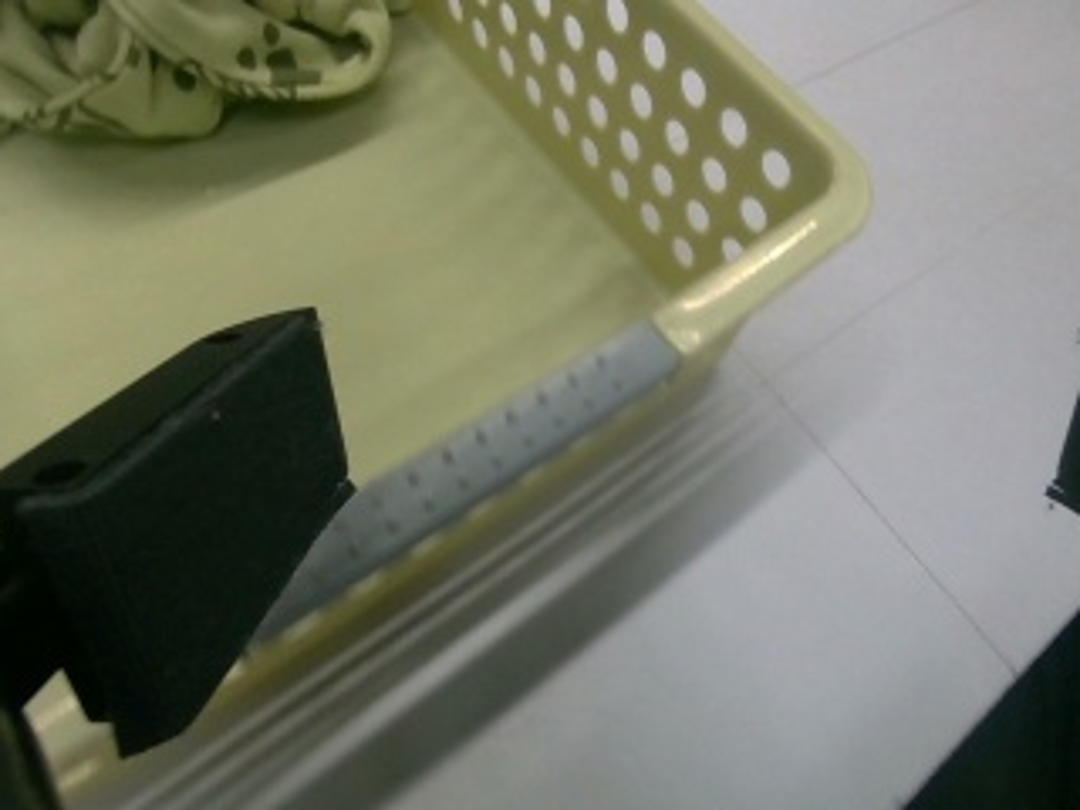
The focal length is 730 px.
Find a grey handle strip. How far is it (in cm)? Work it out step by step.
Location: (443, 480)
Endpoints: (434, 449), (471, 506)
Span in pixels = sqrt((471 - 434)**2 + (506 - 449)**2) = 68 px
Actual span ~ 1.0 cm
Depth = focal length * actual span / span in pixels = 730 * 1.0 / 68 = 10.7 cm
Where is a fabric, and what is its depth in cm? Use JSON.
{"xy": [116, 69], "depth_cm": 18.4}
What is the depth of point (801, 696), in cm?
18.3
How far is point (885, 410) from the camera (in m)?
0.226
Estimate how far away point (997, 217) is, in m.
0.273
